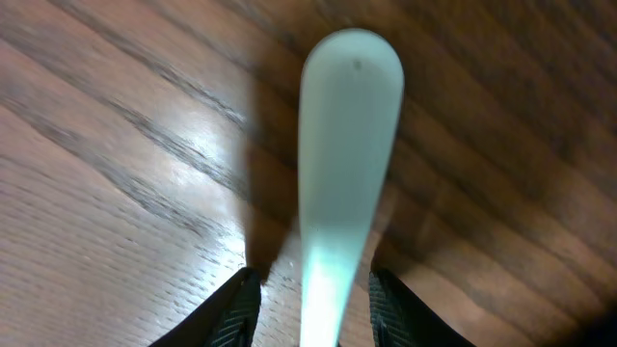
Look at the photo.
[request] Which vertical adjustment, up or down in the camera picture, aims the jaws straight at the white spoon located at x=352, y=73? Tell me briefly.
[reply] Should be up.
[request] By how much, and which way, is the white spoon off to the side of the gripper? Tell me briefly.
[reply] 1.0 centimetres right.
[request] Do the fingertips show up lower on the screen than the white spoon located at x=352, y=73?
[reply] Yes.
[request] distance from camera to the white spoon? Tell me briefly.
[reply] Roughly 6.7 centimetres from the viewpoint.
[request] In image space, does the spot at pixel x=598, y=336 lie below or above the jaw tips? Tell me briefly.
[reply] The spot at pixel x=598, y=336 appears below the jaw tips in the picture.
